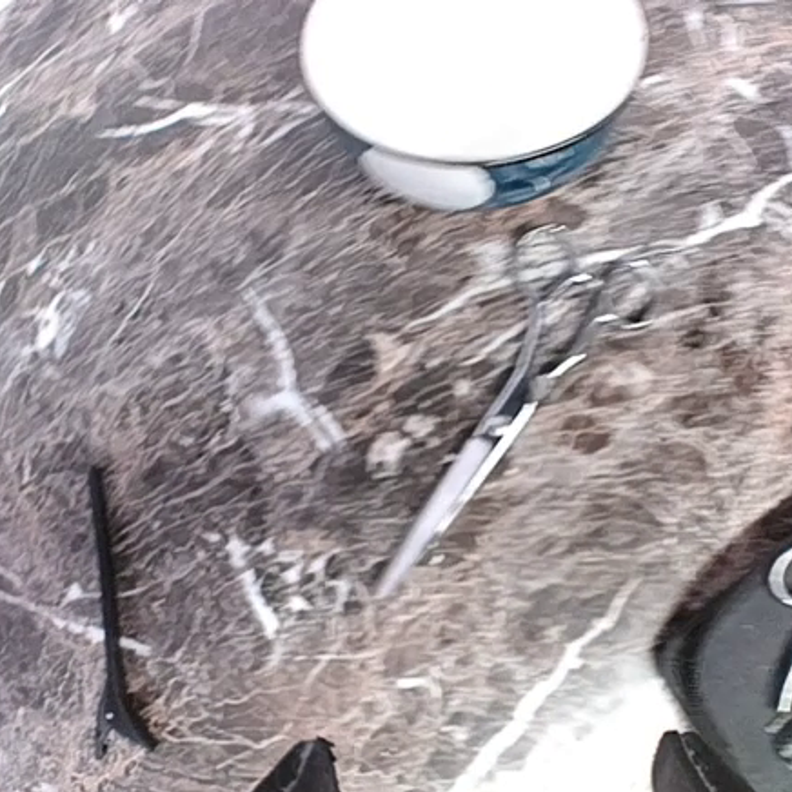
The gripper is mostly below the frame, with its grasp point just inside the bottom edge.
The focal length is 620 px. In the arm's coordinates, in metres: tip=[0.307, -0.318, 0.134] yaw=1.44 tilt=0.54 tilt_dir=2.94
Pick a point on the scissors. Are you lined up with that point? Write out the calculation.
Scissors: at (529, 389)
Spot straight below the gripper: (483, 634)
Gap right in the picture: about 0.018 m
Gap up in the picture: about 0.086 m
Picture right, in the arm's axes = (cos(yaw), sin(yaw)) = (cos(1.44), sin(1.44)) = (0.130, 0.991)
Picture up, in the arm's axes = (-sin(yaw), cos(yaw)) = (-0.991, 0.130)
Move = gap right * picture right + gap up * picture up = 0.018 * (0.130, 0.991) + 0.086 * (-0.991, 0.130) = (-0.083, 0.029) m
Target = tip + move = (0.307, -0.318) + (-0.083, 0.029) = (0.224, -0.289) m
Length of the move = sqrt((-0.083)^2 + 0.029^2) = 0.088 m
Lined up (within 0.02 m)? 0.088 >= 0.02, so no
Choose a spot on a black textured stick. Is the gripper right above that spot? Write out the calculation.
Black textured stick: at (118, 716)
Spot straight below the gripper: (483, 634)
Gap right in the picture: about -0.144 m
Gap up in the picture: about -0.038 m
Picture right, in the arm's axes = (cos(yaw), sin(yaw)) = (cos(1.44), sin(1.44)) = (0.130, 0.991)
Picture up, in the arm's axes = (-sin(yaw), cos(yaw)) = (-0.991, 0.130)
Move = gap right * picture right + gap up * picture up = -0.144 * (0.130, 0.991) + (-0.038) * (-0.991, 0.130) = (0.019, -0.148) m
Target = tip + move = (0.307, -0.318) + (0.019, -0.148) = (0.326, -0.466) m
Length of the move = sqrt(0.019^2 + (-0.148)^2) = 0.149 m
Lined up (within 0.02 m)? 0.149 >= 0.02, so no
